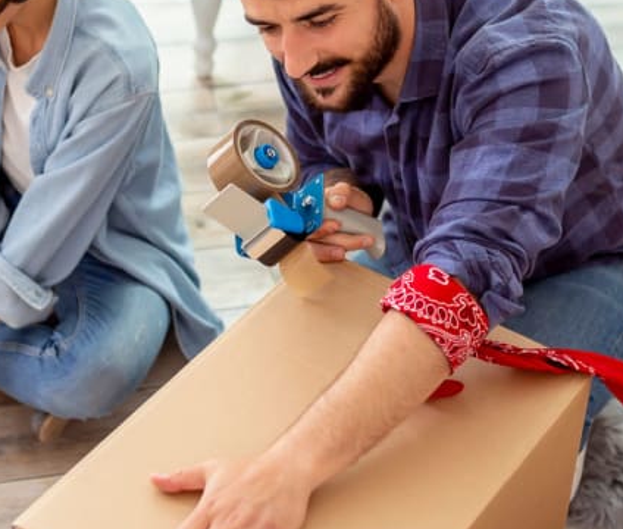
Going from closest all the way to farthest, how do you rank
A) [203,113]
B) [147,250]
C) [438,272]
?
[438,272], [147,250], [203,113]

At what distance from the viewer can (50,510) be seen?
1245 millimetres

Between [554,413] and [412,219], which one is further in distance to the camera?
[412,219]

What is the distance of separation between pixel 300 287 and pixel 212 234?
101 centimetres

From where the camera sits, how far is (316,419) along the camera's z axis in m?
1.27

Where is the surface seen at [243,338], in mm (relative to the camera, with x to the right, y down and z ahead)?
(-66, 71, 1429)

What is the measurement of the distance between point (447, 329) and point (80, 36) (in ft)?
2.46

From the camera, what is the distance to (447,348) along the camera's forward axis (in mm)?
1326

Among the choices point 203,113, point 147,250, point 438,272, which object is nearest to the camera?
point 438,272

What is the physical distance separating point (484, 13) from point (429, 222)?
26cm

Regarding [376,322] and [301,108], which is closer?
[376,322]

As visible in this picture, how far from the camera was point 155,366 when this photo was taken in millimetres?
2195

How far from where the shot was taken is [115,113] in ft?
6.07

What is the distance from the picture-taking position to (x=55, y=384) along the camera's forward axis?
1981 millimetres

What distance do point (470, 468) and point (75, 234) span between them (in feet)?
2.53

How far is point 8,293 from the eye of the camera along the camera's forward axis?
1.88 m

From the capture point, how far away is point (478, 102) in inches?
60.0

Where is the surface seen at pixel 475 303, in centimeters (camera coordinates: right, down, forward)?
(14, 3, 135)

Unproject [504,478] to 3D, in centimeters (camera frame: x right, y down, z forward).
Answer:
(16, 18, 130)

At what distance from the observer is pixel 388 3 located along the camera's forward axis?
1524 millimetres

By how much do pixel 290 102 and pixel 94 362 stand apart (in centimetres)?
44

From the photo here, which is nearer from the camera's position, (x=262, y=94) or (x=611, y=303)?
(x=611, y=303)

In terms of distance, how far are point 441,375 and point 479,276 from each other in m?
0.11
